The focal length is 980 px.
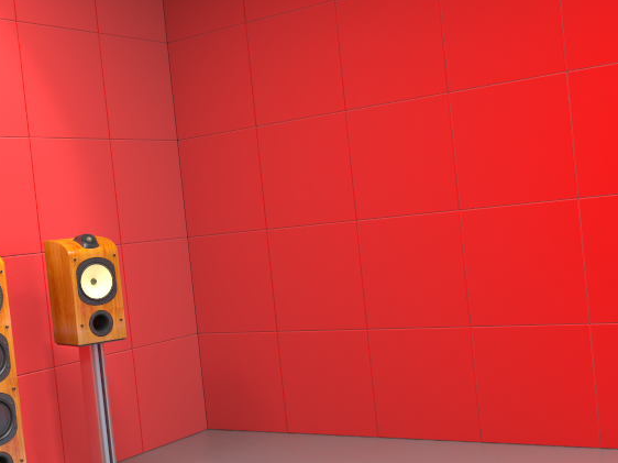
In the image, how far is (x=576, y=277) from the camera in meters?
3.95

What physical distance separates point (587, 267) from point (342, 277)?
3.67ft

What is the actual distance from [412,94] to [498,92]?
386mm

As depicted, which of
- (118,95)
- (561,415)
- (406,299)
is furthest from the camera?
(118,95)

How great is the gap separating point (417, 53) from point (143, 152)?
142 cm

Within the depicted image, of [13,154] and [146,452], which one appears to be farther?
[146,452]

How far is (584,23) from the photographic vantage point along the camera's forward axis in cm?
388

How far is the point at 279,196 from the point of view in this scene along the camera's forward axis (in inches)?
184

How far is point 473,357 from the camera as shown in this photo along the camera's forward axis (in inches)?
166

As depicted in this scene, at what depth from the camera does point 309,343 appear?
15.2ft

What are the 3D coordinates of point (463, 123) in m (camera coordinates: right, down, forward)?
(0.65, -0.45, 4.16)

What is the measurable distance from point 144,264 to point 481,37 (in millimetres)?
1883

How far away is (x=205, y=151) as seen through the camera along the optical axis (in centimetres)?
490

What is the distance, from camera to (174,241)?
4.91 m

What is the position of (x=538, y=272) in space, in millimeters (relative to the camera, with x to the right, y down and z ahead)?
(930, 167, 4032)

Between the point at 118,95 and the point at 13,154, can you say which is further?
the point at 118,95

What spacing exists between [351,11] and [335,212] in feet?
2.97

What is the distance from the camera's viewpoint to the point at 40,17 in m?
4.26

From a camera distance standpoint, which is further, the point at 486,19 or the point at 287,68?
the point at 287,68

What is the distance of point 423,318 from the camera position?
4317 mm

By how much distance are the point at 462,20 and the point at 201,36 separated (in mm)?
1381

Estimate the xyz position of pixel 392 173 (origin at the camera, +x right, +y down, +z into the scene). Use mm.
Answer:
(365, -257, 4356)

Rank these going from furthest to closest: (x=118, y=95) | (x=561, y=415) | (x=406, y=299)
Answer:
(x=118, y=95) → (x=406, y=299) → (x=561, y=415)
